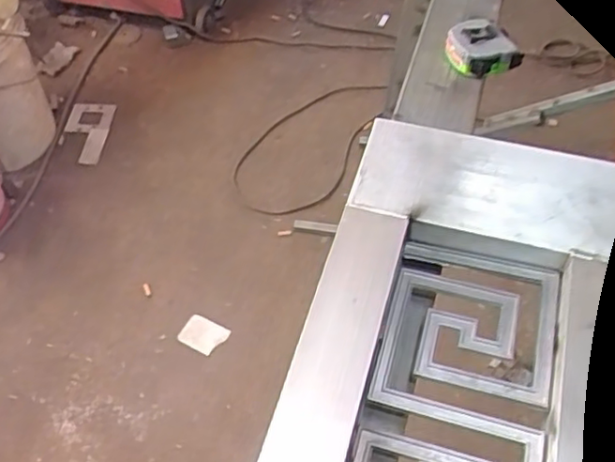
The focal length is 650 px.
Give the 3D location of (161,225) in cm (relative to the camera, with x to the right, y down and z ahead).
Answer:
(-37.9, -1.3, 168.7)

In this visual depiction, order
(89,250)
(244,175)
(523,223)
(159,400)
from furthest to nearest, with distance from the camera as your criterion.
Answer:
(244,175), (89,250), (159,400), (523,223)

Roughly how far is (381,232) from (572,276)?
14.9 centimetres

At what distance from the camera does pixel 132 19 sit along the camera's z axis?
2287mm

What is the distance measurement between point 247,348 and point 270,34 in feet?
4.457

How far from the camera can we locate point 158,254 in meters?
1.611

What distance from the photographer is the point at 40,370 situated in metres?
1.438

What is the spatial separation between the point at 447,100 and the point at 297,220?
39.18 inches

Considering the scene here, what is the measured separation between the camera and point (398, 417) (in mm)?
468

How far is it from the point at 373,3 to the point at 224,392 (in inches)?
73.28

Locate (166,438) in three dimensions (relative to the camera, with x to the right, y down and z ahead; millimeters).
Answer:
(-285, 418, 1314)

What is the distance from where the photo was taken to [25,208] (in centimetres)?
170.9

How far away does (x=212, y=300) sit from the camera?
1.554 meters

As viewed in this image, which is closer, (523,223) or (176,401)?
(523,223)

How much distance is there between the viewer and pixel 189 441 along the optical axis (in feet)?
4.266

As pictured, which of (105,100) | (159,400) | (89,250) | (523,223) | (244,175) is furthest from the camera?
(105,100)

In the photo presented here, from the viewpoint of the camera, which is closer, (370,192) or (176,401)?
(370,192)

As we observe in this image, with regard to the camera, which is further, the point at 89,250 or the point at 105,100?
the point at 105,100

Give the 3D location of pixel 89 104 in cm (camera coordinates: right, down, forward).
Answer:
(-67.9, -39.3, 202.4)

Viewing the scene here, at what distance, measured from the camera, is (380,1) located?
2601mm

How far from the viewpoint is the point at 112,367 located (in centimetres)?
144.6

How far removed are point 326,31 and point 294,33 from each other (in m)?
0.119

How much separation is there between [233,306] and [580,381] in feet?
3.864
